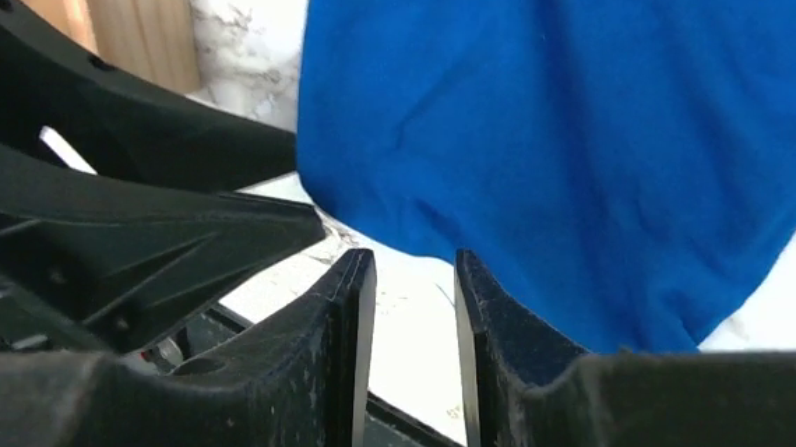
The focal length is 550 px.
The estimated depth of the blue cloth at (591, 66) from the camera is sixteen centimetres.
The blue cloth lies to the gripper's right.
